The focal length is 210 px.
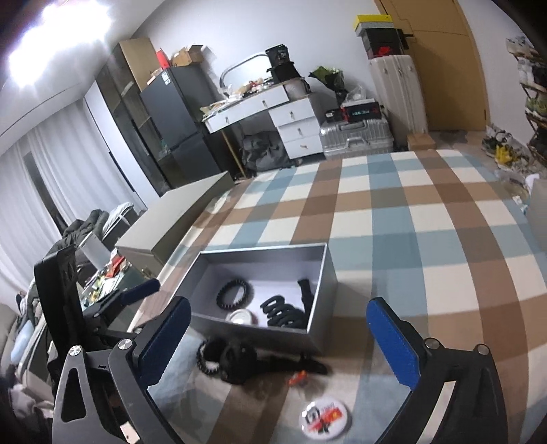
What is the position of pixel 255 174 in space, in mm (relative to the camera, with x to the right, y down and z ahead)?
(-237, -619, 1992)

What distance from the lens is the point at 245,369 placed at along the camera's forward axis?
0.550 ft

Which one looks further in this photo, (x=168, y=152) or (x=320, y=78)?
(x=168, y=152)

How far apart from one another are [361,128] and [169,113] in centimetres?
172.9

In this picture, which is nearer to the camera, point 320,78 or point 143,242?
point 143,242

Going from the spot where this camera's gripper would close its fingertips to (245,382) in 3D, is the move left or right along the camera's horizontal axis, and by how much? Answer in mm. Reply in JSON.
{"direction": "left", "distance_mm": 38}

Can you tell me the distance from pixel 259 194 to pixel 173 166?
2189mm

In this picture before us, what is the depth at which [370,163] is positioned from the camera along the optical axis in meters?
0.44

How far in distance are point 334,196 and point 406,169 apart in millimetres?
176

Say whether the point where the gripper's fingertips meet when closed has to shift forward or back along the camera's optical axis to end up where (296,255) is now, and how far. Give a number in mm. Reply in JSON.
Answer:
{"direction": "forward", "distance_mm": 104}

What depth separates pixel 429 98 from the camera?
121.2 cm

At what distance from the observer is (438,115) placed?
1.27 meters

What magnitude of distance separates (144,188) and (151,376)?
10.671ft

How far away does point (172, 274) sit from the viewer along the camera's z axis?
1.299 feet

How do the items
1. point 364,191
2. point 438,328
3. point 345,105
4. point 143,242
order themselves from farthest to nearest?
point 345,105 → point 143,242 → point 364,191 → point 438,328

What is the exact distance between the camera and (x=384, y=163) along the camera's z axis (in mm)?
419

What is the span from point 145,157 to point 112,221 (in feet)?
4.27

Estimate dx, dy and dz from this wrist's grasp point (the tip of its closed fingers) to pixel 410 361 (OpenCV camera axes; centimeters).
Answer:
(4.9, 1.1, -7.0)

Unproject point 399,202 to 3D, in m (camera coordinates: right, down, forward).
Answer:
(0.199, -0.058, 0.306)

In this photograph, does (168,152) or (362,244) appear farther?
(168,152)

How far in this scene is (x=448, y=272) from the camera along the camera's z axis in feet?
0.61

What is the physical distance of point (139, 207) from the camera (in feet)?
9.18

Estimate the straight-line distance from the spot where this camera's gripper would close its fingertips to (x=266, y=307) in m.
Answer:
0.09

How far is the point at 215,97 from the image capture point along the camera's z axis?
1.86 meters

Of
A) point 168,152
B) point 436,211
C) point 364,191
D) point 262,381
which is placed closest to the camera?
point 262,381

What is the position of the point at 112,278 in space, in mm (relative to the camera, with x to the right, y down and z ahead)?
(-772, 191, 733)

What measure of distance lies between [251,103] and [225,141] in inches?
24.37
